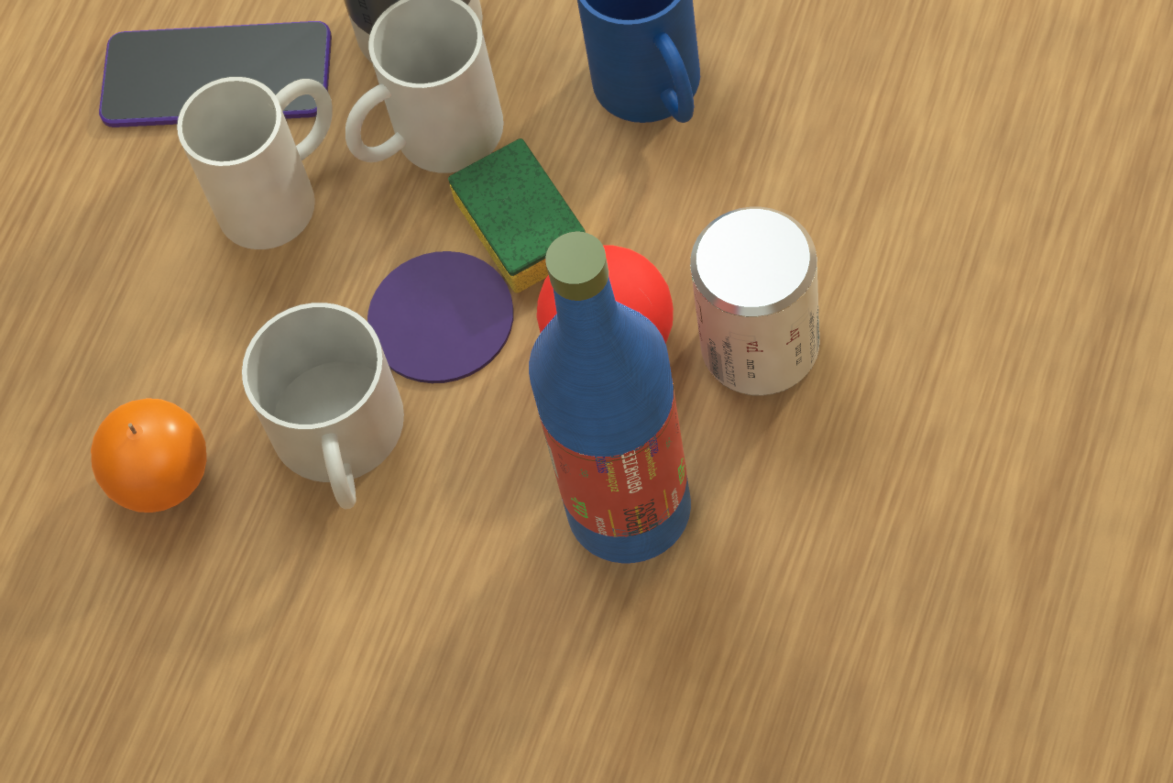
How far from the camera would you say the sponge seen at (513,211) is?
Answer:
1.52m
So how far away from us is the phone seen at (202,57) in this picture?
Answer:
1.63m
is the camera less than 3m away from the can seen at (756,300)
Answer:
yes
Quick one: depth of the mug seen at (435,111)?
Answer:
1.51m
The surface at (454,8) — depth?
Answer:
1.52m
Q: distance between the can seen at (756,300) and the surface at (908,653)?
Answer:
0.22m
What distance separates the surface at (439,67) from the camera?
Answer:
1.59m
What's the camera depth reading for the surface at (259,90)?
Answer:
1.50m
